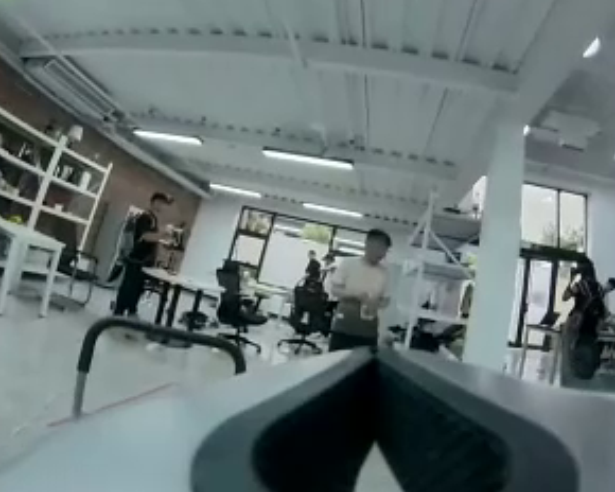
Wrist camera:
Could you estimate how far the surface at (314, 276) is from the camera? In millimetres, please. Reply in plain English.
From the lens, the surface at (314, 276) is about 4591 mm away.
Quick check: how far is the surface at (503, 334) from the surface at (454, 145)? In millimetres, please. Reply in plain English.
The vector from the surface at (503, 334) to the surface at (454, 145) has a length of 2120 mm.
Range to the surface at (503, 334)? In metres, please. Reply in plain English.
The estimated depth of the surface at (503, 334) from the camera is 1.920 m.
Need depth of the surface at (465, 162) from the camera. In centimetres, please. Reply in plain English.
The surface at (465, 162) is at a depth of 323.8 cm.
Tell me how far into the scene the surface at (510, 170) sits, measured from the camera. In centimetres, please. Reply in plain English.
Measured from the camera, the surface at (510, 170) is 203.6 cm away.
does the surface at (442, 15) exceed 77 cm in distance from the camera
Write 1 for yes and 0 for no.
1
